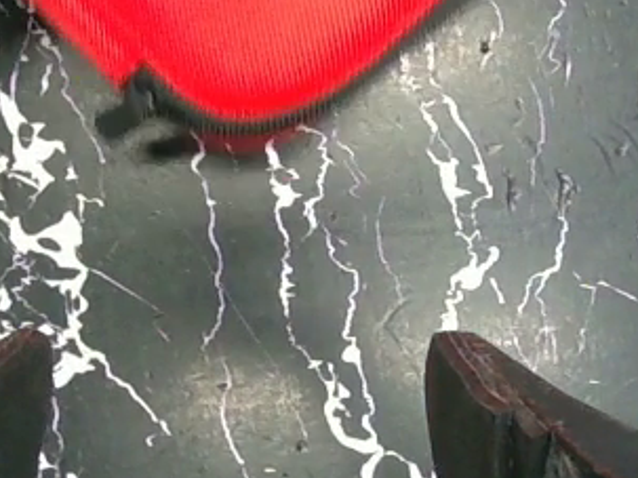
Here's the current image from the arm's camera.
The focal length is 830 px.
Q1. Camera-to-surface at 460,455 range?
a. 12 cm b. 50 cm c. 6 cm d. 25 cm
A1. a

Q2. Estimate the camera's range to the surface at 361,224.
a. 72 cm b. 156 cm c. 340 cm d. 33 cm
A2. d

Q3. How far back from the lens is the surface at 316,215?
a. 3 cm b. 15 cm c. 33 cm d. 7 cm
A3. c

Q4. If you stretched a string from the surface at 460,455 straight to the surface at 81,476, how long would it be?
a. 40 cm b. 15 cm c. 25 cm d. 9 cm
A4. c

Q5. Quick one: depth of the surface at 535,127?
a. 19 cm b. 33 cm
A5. b

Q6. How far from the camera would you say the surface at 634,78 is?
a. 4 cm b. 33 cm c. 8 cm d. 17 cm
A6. b

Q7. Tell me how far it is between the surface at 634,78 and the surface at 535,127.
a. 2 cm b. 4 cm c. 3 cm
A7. b

